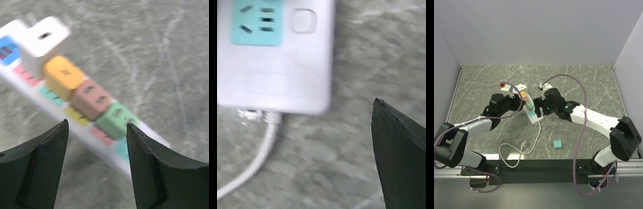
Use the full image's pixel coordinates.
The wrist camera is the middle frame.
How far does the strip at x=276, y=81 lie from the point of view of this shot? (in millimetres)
233 millimetres
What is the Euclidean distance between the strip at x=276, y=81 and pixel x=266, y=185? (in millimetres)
89 millimetres
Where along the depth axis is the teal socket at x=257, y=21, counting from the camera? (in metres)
0.228 metres
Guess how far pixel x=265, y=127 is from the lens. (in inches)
10.6 inches
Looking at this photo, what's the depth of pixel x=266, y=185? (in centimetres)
27.6 centimetres
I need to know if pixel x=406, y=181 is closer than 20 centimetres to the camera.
yes
